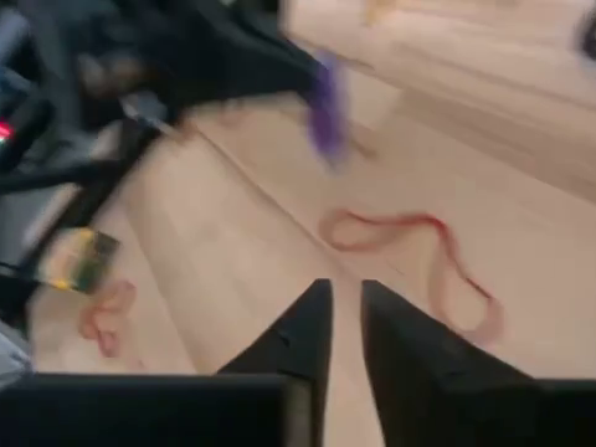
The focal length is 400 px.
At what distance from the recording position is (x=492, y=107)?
0.26 meters

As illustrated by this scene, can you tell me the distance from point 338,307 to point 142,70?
0.18 meters

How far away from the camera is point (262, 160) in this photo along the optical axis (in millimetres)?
387

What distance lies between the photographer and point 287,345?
67 mm

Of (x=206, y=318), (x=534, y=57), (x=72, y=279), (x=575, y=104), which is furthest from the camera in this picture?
(x=72, y=279)

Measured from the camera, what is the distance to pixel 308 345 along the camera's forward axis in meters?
0.07

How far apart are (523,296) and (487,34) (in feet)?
0.66

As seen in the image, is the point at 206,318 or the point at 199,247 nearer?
the point at 206,318

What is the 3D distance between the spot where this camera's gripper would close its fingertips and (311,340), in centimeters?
4.1

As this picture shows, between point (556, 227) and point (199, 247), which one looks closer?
point (556, 227)

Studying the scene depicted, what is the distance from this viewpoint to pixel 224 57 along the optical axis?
214 millimetres

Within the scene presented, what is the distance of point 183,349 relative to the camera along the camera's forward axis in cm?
33.5

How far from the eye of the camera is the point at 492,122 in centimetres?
25.5

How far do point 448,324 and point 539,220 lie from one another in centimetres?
7.5

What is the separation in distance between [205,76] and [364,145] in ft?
0.46

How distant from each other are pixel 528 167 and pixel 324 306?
199 millimetres

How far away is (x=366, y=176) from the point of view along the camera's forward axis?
29.8 centimetres

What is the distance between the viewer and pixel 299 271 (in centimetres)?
29.7

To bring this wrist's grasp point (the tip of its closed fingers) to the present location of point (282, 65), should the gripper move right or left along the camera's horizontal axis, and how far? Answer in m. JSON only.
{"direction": "left", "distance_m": 0.023}

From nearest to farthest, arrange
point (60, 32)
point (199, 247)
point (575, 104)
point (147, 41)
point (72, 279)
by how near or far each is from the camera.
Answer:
1. point (60, 32)
2. point (147, 41)
3. point (575, 104)
4. point (199, 247)
5. point (72, 279)

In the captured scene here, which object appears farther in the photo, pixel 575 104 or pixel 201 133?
pixel 201 133

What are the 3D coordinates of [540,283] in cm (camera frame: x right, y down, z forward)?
(12.3, 3.1, 19.8)

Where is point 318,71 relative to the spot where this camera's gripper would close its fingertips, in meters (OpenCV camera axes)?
(-0.004, -0.099, 0.102)

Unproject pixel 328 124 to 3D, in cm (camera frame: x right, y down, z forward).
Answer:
(1.6, -5.2, 21.2)

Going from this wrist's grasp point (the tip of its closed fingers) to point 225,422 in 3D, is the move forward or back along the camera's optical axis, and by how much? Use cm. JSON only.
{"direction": "back", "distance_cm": 7.4}

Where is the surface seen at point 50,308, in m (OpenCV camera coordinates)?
(-0.311, 0.107, 0.513)

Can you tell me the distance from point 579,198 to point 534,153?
0.126 feet
